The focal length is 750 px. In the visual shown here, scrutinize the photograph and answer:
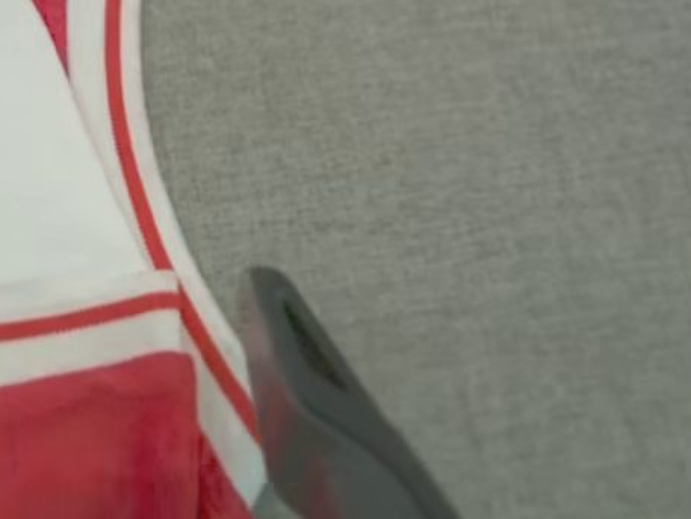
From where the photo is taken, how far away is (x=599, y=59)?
180mm

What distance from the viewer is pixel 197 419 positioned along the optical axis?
0.435ft

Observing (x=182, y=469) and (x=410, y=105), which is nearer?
(x=182, y=469)

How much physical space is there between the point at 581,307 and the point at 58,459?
105mm

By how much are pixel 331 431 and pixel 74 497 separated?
70mm

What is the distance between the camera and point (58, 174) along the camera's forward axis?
0.464ft

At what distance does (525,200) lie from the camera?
0.549 feet

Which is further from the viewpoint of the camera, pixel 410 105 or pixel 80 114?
pixel 410 105

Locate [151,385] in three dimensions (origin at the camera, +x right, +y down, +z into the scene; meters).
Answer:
(-0.034, 0.023, 0.133)

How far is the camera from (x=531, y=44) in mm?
178

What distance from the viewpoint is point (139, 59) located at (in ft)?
0.51

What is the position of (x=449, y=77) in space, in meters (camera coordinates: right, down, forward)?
(0.021, -0.039, 0.172)

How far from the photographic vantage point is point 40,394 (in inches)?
5.12

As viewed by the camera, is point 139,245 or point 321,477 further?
point 139,245

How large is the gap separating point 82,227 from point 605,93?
0.373 feet

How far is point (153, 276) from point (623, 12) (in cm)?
12.0

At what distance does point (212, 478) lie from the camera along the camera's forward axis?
12.9 centimetres
